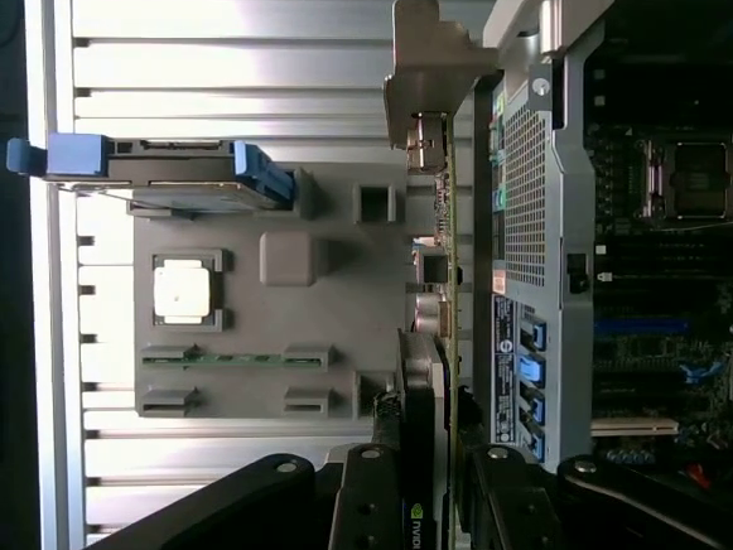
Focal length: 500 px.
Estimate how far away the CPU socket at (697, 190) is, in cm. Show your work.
Real span ≈ 7.2 cm
Edge pixels: (696, 133), (698, 223)
Span in pixels = √((698 - 696)² + (223 - 133)²) = 90 px
Distance = focal length × real span / span in pixels = 500 × 7.2 / 90 = 40.0 cm
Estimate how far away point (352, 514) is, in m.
0.083
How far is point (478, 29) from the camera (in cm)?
40.5
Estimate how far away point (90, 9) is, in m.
0.399
